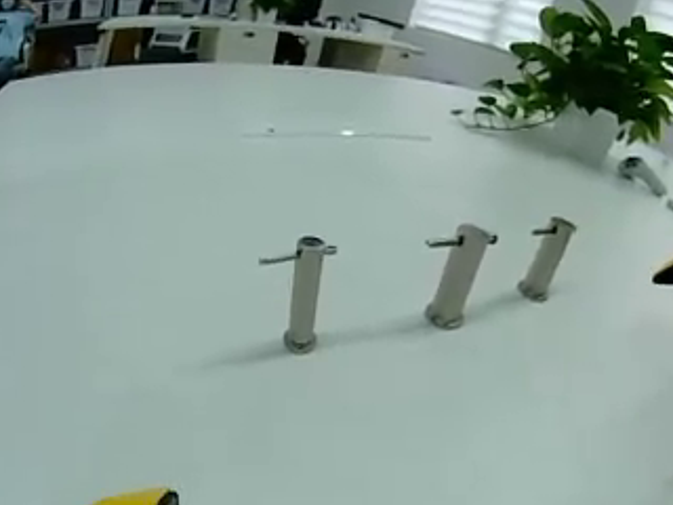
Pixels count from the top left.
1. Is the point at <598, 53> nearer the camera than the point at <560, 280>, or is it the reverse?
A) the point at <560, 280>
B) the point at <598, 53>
A
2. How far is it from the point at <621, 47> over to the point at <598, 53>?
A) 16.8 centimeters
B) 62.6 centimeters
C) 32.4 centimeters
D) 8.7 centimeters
D
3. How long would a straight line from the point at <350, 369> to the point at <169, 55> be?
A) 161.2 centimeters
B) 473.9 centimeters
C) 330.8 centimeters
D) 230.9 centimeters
B
